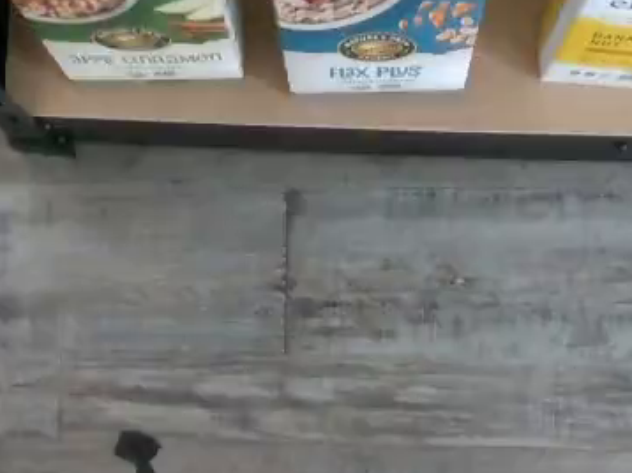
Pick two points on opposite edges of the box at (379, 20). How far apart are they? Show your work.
Physical span ≈ 12.4 cm
Edge pixels: (278, 20), (481, 20)
Span in the image = 481 - 278 = 203 px
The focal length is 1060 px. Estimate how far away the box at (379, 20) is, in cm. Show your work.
Distance = focal length · physical span / span in the image = 1060 · 12.4 / 203 = 64.7 cm
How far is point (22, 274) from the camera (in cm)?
85.7
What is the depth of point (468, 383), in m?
0.84
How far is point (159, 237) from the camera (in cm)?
85.4
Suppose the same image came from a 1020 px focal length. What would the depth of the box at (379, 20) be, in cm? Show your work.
Distance = focal length · physical span / span in the image = 1020 · 12.4 / 203 = 62.3 cm
